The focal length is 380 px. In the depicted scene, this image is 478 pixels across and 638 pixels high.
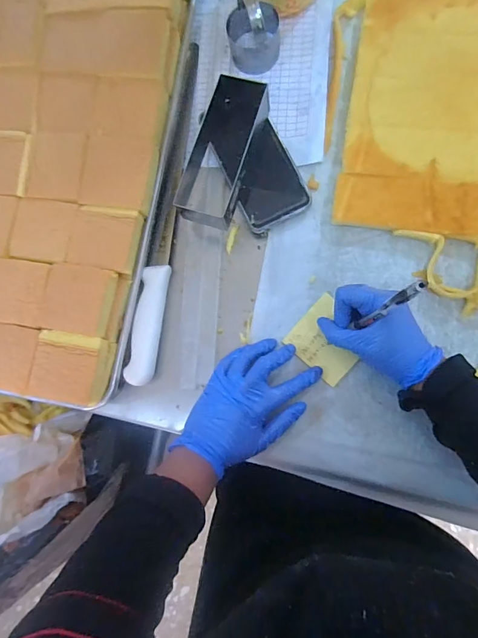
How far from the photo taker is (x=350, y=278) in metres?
0.433

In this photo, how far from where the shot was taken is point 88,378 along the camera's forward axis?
1.300ft

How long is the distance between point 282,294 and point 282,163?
15.2cm

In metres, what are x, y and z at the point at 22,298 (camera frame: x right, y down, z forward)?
(-0.240, -0.022, 0.419)

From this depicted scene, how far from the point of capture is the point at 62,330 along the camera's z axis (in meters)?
0.409

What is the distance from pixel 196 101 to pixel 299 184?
7.18 inches

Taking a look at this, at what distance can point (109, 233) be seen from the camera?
16.40 inches

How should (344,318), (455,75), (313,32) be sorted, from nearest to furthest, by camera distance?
(344,318) < (455,75) < (313,32)

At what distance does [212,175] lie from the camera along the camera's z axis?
45.5 centimetres

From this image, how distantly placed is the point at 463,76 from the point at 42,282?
515mm

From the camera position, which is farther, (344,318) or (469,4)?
(469,4)

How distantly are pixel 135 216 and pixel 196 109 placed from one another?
0.582 feet

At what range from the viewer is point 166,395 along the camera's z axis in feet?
1.485

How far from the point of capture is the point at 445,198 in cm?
41.1

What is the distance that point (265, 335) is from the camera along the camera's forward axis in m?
0.440

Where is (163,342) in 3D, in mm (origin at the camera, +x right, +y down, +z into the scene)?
(-92, 29, 464)

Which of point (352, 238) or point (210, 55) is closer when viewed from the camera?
point (352, 238)

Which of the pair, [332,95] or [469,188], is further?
[332,95]

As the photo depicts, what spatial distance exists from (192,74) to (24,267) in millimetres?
319

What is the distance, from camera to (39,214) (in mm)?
431

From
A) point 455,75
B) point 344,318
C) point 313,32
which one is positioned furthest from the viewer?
point 313,32

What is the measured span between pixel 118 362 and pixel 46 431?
0.169 m

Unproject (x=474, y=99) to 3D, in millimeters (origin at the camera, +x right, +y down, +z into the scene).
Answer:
(256, -238, 410)
